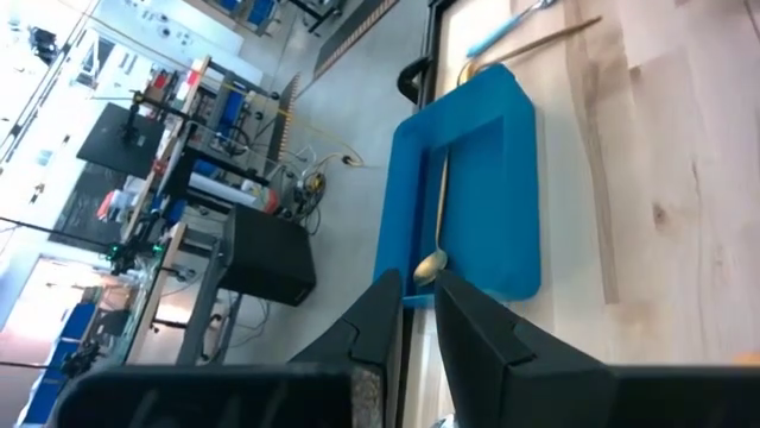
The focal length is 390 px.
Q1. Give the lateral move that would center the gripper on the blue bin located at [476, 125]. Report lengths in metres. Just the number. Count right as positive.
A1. 0.111

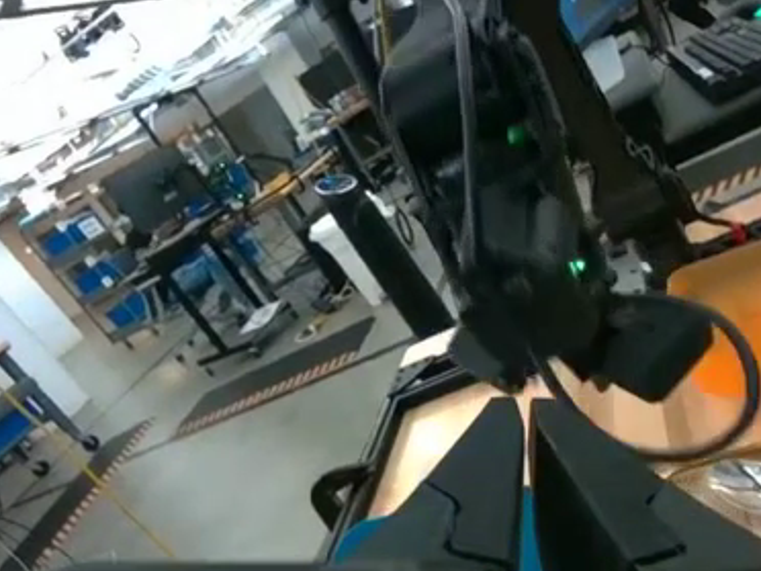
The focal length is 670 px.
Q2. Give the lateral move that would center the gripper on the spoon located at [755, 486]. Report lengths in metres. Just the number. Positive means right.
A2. 0.182

